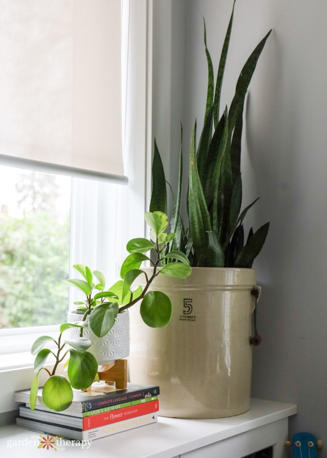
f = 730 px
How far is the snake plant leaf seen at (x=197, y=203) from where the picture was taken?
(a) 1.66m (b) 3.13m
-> (a) 1.66m
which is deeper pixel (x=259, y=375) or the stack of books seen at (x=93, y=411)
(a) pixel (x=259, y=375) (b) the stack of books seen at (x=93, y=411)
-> (a) pixel (x=259, y=375)
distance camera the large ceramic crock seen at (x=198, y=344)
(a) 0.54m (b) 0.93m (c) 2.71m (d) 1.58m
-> (d) 1.58m
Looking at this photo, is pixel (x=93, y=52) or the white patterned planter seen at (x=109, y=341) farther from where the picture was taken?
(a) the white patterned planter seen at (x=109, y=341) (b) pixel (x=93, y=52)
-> (b) pixel (x=93, y=52)
